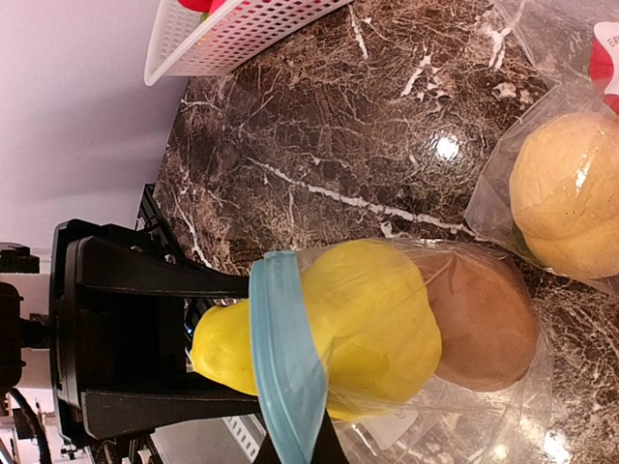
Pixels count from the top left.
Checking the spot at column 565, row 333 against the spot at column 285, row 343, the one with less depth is the spot at column 285, row 343.
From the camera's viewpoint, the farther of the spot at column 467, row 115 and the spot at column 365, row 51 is the spot at column 365, row 51.
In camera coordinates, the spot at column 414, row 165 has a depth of 22.1 cm.
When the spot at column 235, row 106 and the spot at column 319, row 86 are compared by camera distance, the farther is the spot at column 235, row 106.
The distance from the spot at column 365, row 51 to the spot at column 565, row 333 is 25.9 cm.
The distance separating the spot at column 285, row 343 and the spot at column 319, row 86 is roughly 26.5 cm.
